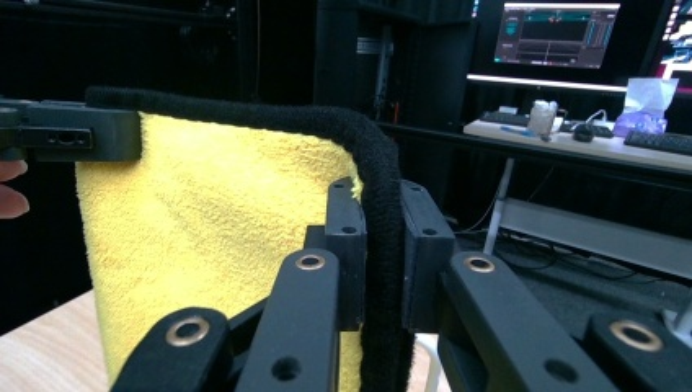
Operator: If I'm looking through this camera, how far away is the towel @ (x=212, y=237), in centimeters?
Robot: 15.6 cm.
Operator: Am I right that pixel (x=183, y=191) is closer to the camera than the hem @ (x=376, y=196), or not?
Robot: No.
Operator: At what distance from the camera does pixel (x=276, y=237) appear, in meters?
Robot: 0.130 m.
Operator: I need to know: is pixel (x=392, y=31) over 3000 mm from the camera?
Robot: No.
